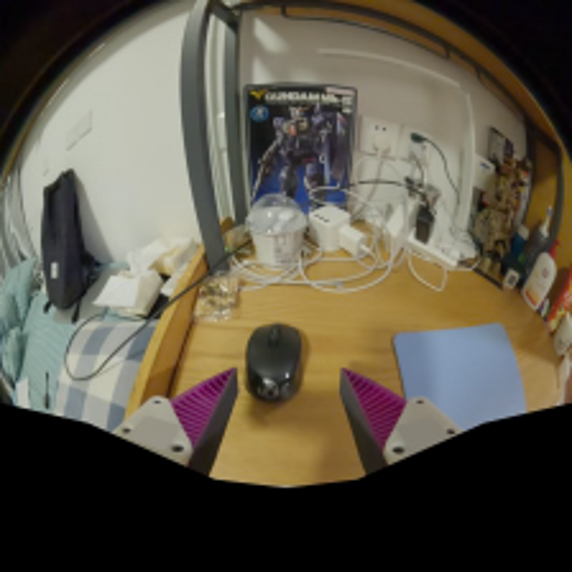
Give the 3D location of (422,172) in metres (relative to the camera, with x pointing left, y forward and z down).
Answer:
(-0.294, 0.368, -0.243)

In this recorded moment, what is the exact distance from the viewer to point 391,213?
14.09 inches

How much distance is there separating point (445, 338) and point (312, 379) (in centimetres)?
20.6

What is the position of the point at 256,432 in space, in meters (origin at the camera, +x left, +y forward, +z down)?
(0.031, 0.193, 0.153)

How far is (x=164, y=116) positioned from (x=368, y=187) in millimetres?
520

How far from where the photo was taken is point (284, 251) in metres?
0.34

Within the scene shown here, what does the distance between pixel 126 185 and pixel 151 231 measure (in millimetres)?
175

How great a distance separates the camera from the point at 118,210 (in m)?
0.52

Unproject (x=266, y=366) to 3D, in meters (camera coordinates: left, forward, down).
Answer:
(0.019, 0.211, 0.080)

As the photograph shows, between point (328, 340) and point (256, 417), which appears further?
point (328, 340)

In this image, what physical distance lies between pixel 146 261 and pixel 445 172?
2.530 ft

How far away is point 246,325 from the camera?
0.30 meters

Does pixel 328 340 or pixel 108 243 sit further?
pixel 108 243

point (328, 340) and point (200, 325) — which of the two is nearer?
point (328, 340)

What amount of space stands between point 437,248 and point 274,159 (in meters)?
0.36

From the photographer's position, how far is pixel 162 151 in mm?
413

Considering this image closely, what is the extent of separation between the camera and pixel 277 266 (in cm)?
36.1

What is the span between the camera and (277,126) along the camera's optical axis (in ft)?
1.03

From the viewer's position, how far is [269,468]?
16.2 cm

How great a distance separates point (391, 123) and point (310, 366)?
1.603 feet

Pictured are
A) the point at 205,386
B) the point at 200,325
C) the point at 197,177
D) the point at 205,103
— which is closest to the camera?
the point at 205,386

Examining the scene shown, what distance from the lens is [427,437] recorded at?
60 mm

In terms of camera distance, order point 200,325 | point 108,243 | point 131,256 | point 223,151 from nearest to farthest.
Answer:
point 200,325
point 223,151
point 131,256
point 108,243
